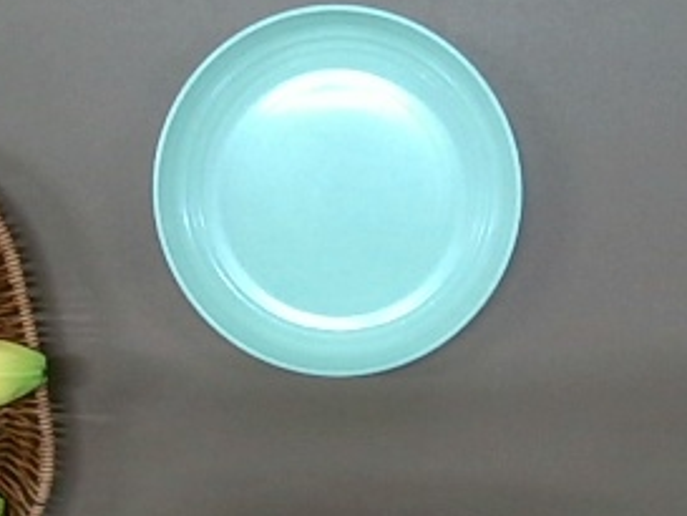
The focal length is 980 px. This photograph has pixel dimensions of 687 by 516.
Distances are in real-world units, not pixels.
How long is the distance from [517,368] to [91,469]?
257 mm

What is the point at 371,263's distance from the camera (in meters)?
0.547

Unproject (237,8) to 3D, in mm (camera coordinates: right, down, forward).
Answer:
(-58, -136, 543)

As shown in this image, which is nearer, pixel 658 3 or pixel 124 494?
pixel 658 3

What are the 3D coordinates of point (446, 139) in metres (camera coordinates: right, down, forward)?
(0.056, -0.064, 0.539)

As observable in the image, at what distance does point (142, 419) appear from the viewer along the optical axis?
0.569 meters

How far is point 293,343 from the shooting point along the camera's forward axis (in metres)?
0.543

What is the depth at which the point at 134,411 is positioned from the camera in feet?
1.865

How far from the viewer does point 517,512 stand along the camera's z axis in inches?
22.05

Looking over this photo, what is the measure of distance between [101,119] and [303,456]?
224 millimetres

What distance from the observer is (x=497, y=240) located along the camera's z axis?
1.738 ft

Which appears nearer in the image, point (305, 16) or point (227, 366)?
point (305, 16)

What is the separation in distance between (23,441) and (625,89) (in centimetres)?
39.2

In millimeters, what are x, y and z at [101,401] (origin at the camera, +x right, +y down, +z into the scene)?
(-142, 85, 569)

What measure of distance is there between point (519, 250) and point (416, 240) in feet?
0.190

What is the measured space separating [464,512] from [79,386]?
0.779 ft

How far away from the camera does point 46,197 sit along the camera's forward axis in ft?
1.834

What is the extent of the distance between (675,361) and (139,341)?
30.6cm

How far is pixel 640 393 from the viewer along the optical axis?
0.549 m

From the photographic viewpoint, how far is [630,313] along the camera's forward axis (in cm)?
54.6
